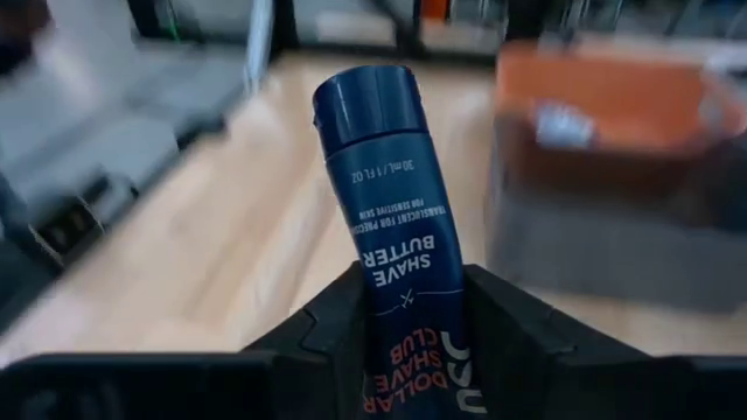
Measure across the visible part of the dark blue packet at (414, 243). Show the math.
Physical size ≈ 2.6 cm
Edge pixels: (357, 253), (458, 237)
Size in the image = √((458 - 357)² + (253 - 237)²) = 102 px
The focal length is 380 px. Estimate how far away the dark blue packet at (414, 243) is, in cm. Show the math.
Depth = focal length × physical size / size in the image = 380 × 2.6 / 102 = 9.7 cm
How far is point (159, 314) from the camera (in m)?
0.269
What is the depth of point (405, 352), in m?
0.090
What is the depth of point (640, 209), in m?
0.344
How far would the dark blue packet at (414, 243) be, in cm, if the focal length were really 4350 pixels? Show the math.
Depth = focal length × physical size / size in the image = 4350 × 2.6 / 102 = 110.9 cm
